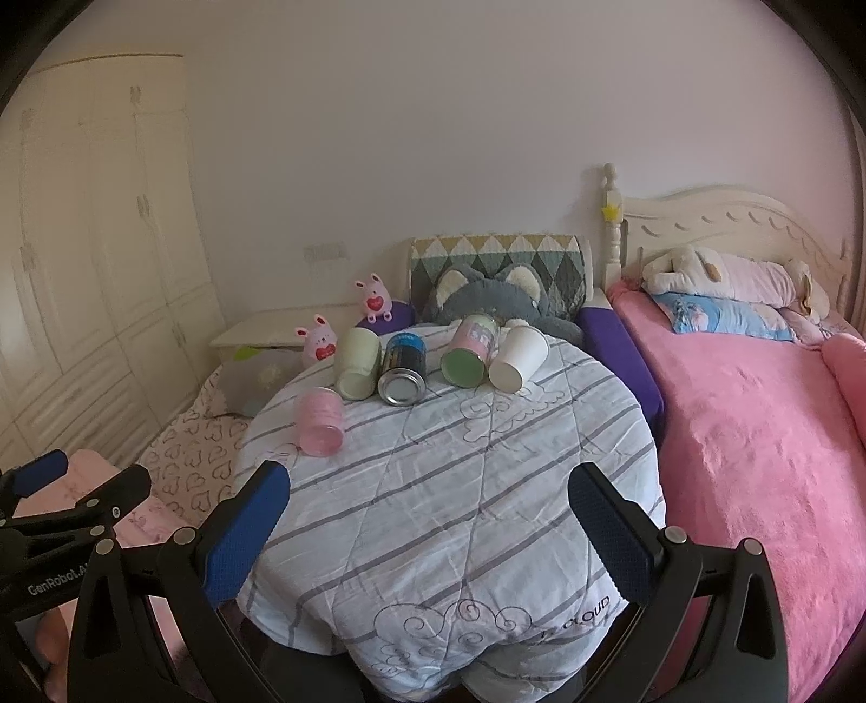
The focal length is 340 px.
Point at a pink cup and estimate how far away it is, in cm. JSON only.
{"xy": [320, 418], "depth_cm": 38.2}
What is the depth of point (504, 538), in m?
0.269
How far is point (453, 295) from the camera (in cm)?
114.6
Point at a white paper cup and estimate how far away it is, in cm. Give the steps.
Location: (524, 350)
Edges: (499, 350), (537, 369)
Size in the image = √((537 - 499)² + (369 - 350)²) = 42 px
Actual size ≈ 6.2 cm
Depth = focal length × actual size / size in the image = 340 × 6.2 / 42 = 50.2 cm
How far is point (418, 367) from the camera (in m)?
0.464
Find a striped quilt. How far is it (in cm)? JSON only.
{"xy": [431, 550], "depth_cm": 26.9}
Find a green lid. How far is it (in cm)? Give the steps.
Location: (464, 369)
Edges: (441, 364), (484, 371)
Size in the image = √((484 - 441)² + (371 - 364)²) = 44 px
Actual size ≈ 6.3 cm
Depth = focal length × actual size / size in the image = 340 × 6.3 / 44 = 48.7 cm
